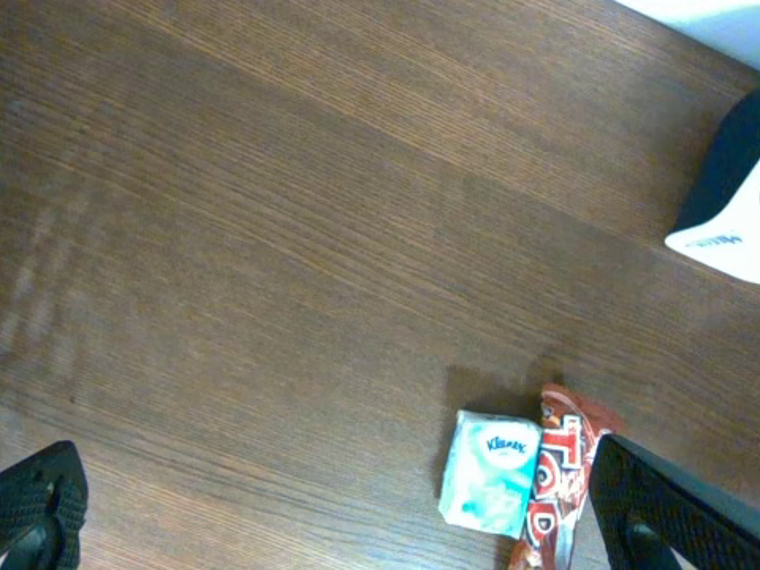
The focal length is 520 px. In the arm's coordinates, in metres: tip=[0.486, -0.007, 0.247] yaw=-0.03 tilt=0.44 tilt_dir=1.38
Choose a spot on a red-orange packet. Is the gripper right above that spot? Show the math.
Red-orange packet: at (578, 420)
Spot straight below the gripper: (311, 328)
Error right in the image ≈ 0.174 m
Error up in the image ≈ -0.056 m
Image right, in the arm's axes = (cos(yaw), sin(yaw)) = (cos(-0.03), sin(-0.03)) = (1.000, -0.030)
Image up, in the arm's axes = (-sin(yaw), cos(yaw)) = (0.030, 1.000)
Move = error right × image right + error up × image up = 0.174 × (1.000, -0.030) + (-0.056) × (0.030, 1.000) = (0.172, -0.061) m
Target = tip + move = (0.486, -0.007) + (0.172, -0.061) = (0.658, -0.068) m
Length of the move = √(0.172² + (-0.061)²) = 0.182 m
Lined up (within 0.02 m)? 0.182 ≥ 0.02, so no
